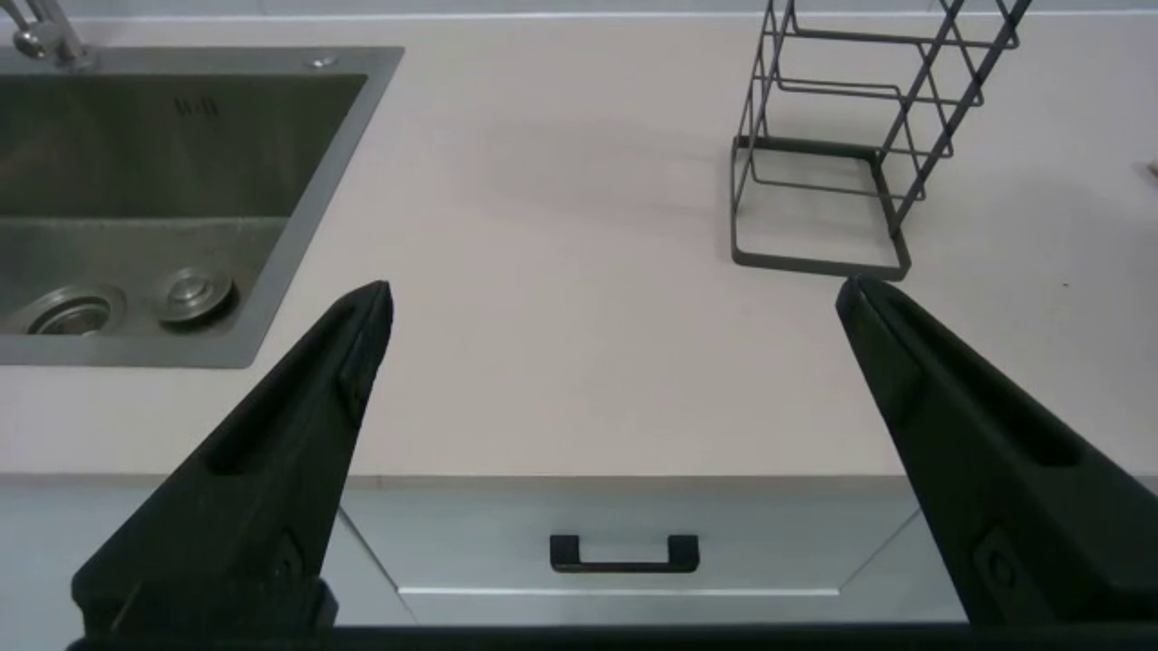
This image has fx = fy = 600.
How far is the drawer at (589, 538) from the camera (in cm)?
41.2
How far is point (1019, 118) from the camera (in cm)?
55.4
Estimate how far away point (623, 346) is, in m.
0.368
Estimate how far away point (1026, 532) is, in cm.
7.6
